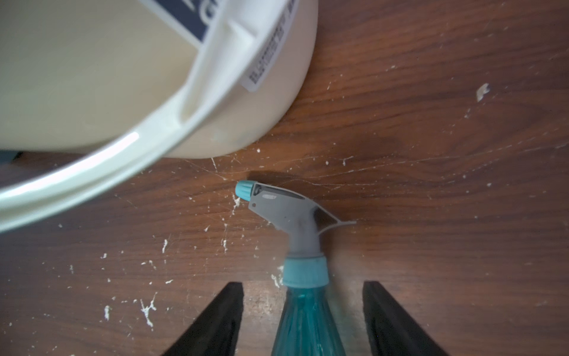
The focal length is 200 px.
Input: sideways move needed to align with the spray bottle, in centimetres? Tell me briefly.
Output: Probably 0.8 cm right.
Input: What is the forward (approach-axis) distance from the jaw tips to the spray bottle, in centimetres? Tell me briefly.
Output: 0.8 cm.
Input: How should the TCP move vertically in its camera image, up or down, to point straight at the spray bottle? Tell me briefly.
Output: Down, toward the spray bottle.
